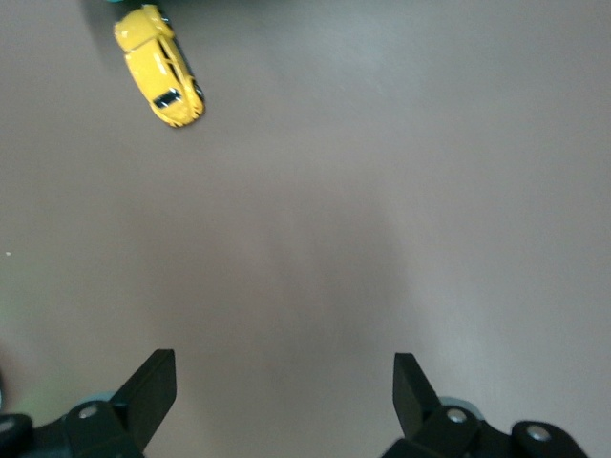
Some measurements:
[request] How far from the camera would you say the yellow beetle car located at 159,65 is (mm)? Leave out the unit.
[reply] 329
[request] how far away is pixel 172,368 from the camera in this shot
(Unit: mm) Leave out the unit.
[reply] 146
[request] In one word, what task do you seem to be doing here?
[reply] Grasping
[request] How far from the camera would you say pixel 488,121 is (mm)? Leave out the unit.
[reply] 330
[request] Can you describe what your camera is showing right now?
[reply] A small yellow toy car sits near the top left of a plain grey surface, with two black gripper fingers reaching in from the bottom of the view.
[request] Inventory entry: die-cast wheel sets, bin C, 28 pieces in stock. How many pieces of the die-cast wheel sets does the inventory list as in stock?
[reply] The inventory lists 28 pieces in stock.
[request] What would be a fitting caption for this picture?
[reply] Toy car on a grey surface
